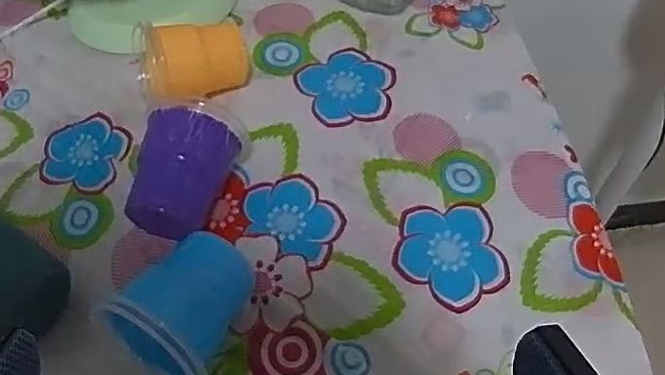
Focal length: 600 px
Pushing the blue cup at (174,315) from its left side in the image, would it travel toward the edge or the middle of the photo? Answer: the middle
When a scanner sweeps this picture from top to bottom, does it reach the blue cup at (174,315) earlier than the orange cup at (184,61)? Answer: no
